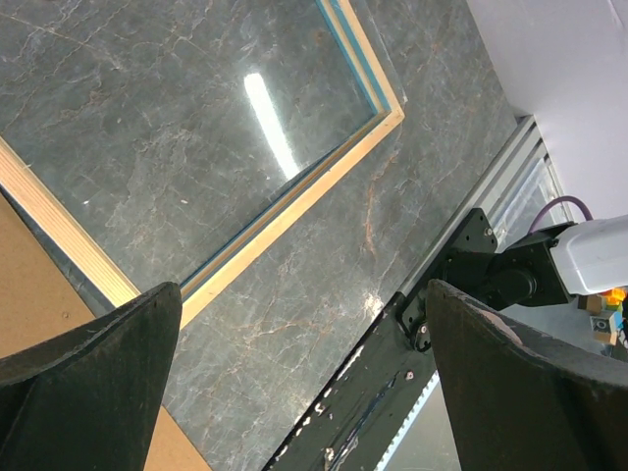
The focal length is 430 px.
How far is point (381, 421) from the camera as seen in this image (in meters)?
0.46

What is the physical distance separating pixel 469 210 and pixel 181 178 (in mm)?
379

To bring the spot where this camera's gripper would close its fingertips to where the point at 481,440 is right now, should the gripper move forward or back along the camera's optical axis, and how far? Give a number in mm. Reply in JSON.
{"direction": "back", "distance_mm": 46}

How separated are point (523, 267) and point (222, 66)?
1.097 ft

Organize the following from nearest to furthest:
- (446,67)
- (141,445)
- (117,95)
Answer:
(141,445) → (117,95) → (446,67)

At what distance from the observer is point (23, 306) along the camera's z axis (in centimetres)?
26.7

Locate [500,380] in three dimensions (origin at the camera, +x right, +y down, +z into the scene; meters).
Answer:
(0.040, 0.031, 0.092)

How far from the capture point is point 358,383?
1.447 ft

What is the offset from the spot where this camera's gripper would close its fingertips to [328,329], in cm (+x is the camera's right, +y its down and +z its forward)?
(1.8, 7.3, 26.9)

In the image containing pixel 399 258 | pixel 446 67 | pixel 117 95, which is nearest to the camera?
pixel 117 95

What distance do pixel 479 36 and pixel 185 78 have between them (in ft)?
1.40

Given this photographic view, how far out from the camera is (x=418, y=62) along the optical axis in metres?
0.50

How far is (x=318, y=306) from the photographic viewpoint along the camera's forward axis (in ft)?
1.35

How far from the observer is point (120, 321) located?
10.3 centimetres

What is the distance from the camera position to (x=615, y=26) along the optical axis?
51.1cm

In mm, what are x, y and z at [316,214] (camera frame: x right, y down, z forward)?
(2, -20, 410)

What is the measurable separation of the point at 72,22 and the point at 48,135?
8.1cm

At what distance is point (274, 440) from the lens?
1.256ft

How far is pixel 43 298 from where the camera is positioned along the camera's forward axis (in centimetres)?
27.4

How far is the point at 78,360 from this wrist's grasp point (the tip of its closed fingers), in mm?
79

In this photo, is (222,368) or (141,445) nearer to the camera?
(141,445)

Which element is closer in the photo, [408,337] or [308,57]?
[308,57]

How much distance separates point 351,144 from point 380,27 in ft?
0.46

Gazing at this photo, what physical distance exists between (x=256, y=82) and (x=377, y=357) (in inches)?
11.92

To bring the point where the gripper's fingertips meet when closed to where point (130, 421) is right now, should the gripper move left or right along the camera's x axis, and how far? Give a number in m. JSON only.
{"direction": "left", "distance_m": 0.042}

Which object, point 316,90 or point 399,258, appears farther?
point 399,258

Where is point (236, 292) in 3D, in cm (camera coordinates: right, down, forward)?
(-6.6, 4.9, 36.1)
